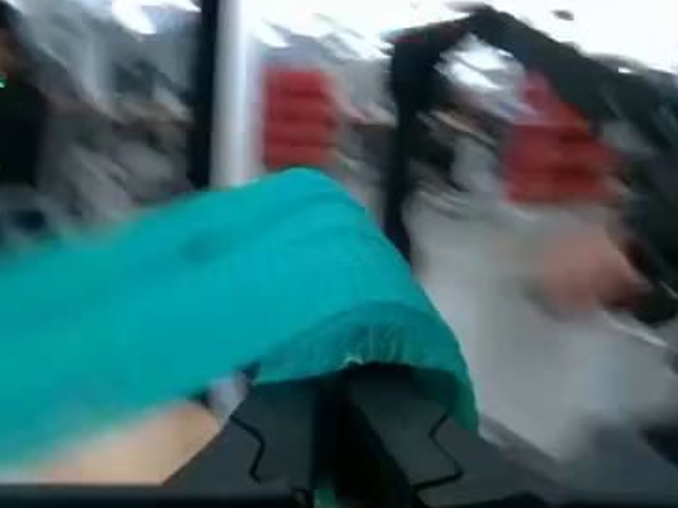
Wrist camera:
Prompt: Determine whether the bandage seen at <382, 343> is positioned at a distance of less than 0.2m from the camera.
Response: yes

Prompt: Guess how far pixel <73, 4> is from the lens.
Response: The camera's distance to pixel <73, 4> comes out to 3.30m.

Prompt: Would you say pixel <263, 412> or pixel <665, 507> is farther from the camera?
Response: Between pixel <263, 412> and pixel <665, 507>, the one lying at greater depth is pixel <263, 412>.

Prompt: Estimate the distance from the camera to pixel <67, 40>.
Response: The z-distance from the camera to pixel <67, 40> is 3.32m.

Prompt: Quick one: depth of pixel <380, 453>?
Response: Pixel <380, 453> lies at roughly 0.07m from the camera.

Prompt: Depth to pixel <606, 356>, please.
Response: The range from the camera to pixel <606, 356> is 3.05m.

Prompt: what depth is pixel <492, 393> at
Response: Pixel <492, 393> appears at a camera distance of 2.49m.

